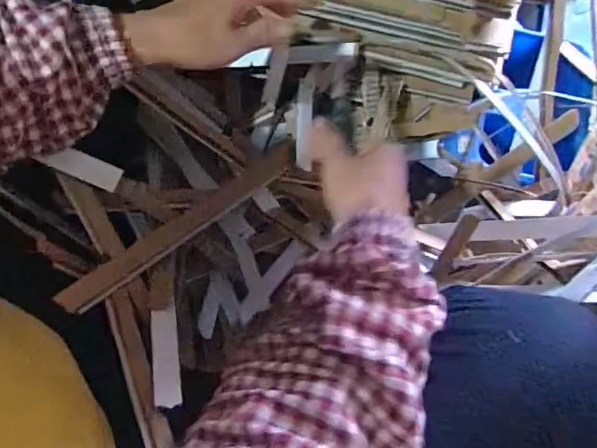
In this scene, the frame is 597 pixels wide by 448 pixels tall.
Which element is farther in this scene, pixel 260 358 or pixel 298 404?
pixel 260 358

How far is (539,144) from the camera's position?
0.54 meters

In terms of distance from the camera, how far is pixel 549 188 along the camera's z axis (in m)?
0.58

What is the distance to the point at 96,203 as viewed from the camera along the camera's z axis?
0.41 meters

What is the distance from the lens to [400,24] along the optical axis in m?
0.51

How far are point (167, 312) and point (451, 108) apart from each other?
14.43 inches

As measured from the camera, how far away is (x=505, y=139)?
23.19 inches

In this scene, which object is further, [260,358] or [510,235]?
[510,235]

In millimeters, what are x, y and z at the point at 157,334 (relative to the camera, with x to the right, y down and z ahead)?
(-106, 83, 383)

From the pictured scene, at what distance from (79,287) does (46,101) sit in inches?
5.18

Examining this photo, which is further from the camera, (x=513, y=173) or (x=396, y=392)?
(x=513, y=173)

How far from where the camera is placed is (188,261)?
50.3cm

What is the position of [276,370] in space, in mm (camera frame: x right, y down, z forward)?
(-13, 83, 288)

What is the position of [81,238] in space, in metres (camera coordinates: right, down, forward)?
(-0.167, 0.011, 0.393)

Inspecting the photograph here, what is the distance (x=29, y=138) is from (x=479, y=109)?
1.392 feet

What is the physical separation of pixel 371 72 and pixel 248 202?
0.20 metres

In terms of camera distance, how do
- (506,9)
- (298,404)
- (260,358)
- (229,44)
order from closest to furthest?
(298,404) < (260,358) < (229,44) < (506,9)

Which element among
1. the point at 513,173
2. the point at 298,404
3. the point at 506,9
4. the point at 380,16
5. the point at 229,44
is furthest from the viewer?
the point at 513,173

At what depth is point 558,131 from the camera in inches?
21.87

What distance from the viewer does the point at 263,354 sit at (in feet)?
1.00

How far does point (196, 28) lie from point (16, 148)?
0.15 meters

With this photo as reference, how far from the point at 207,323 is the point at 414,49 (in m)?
0.35

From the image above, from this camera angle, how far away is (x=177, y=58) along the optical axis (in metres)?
0.37
